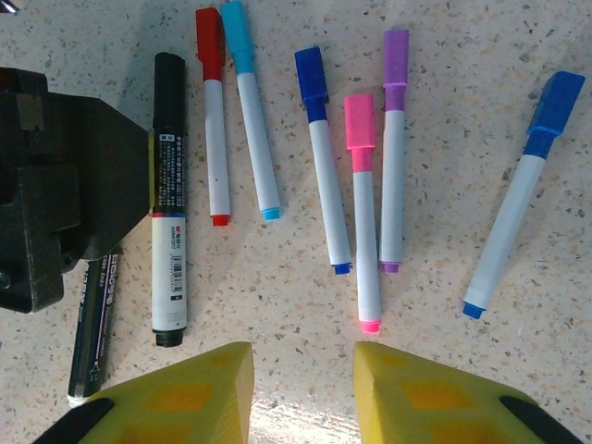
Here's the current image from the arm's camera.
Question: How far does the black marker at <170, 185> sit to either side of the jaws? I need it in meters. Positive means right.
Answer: -0.064

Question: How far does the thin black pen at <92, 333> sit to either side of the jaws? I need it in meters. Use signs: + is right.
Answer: -0.108

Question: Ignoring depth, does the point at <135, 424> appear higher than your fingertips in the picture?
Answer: no

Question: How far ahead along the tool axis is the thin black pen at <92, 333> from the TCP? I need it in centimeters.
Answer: 7.4

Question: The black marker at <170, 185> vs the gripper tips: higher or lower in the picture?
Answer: higher

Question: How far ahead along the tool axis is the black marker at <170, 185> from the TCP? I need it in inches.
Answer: 3.9

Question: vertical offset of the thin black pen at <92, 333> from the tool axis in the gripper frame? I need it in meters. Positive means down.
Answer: 0.060

